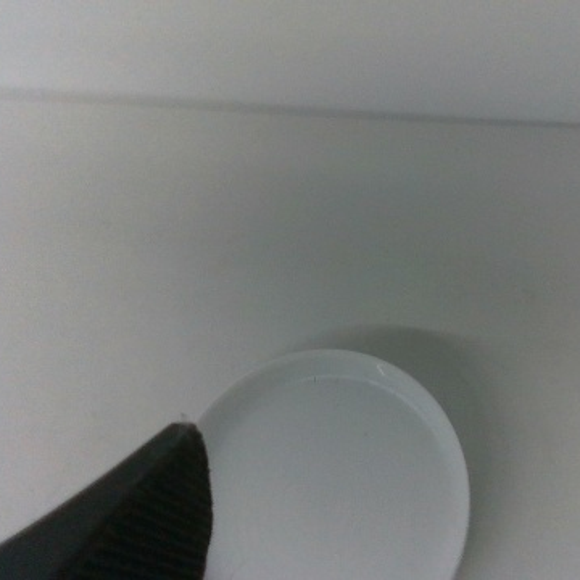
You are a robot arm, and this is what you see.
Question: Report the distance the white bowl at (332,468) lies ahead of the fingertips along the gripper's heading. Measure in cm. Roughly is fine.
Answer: 28 cm.

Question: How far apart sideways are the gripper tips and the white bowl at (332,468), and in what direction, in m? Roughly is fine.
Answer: 0.04 m left.

